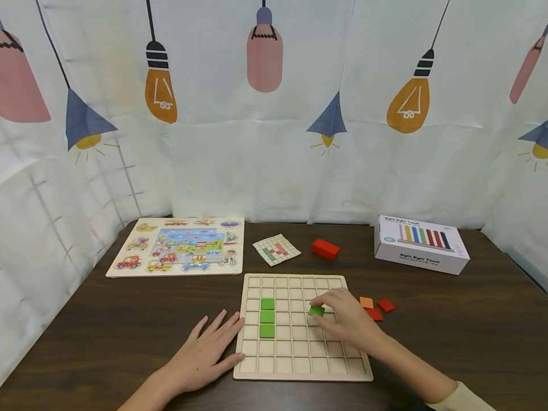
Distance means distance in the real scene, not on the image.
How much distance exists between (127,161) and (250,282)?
450mm

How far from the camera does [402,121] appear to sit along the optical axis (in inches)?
23.03

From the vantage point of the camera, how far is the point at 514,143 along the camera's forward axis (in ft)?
2.110

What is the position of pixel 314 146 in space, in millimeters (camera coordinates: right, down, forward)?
(98, -158, 642)

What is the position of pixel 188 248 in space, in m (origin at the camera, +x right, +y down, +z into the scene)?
(-0.213, 0.119, 0.654)

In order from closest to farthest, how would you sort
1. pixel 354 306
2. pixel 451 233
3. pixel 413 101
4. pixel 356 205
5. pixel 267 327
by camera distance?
1. pixel 354 306
2. pixel 267 327
3. pixel 413 101
4. pixel 451 233
5. pixel 356 205

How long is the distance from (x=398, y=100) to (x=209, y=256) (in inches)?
22.41

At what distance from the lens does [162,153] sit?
67.6 centimetres

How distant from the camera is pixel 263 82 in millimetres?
557

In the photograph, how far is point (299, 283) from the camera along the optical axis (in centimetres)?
58.0

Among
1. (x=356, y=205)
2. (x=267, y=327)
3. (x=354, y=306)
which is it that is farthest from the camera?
(x=356, y=205)

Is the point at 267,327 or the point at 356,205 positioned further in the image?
the point at 356,205

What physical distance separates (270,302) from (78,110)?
22.62 inches

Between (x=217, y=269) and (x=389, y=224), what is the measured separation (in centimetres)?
44.7

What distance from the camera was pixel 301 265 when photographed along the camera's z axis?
63.6cm

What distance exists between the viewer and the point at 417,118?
58.5 centimetres

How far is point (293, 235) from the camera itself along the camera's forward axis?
2.401 ft

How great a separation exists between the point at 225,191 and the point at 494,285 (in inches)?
26.90

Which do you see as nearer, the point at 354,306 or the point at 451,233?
the point at 354,306

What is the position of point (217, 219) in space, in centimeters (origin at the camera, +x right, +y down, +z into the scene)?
(-16.4, 4.5, 76.6)

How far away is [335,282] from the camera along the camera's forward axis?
586mm

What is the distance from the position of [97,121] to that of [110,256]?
342 mm

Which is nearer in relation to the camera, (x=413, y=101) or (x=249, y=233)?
(x=413, y=101)
